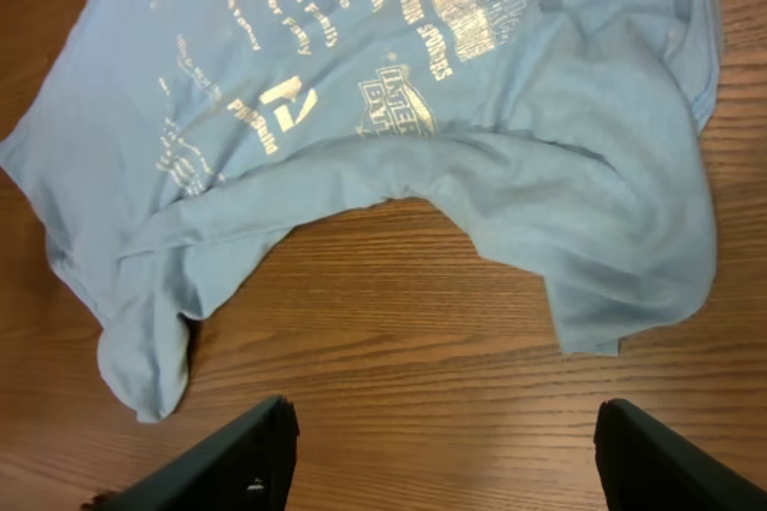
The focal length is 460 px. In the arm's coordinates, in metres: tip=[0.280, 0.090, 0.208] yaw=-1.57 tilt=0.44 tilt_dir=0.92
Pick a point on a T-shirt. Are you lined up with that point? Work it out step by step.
T-shirt: pixel (236, 118)
Going straight down, the gripper lands at: (560, 265)
Offset right in the image ≈ -0.268 m
Offset up in the image ≈ 0.097 m
Image right, in the arm's axes = (cos(yaw), sin(yaw)) = (cos(-1.57), sin(-1.57)) = (0.001, -1.000)
Image up, in the arm's axes = (-sin(yaw), cos(yaw)) = (1.000, 0.001)
Move = offset right × image right + offset up × image up = -0.268 × (0.001, -1.000) + 0.097 × (1.000, 0.001) = (0.097, 0.268) m
New position = tip + move = (0.280, 0.090) + (0.097, 0.268) = (0.377, 0.358) m
Length of the move = √(0.097² + 0.268²) = 0.285 m
Lined up (within 0.02 m)? 0.285 ≥ 0.02, so no
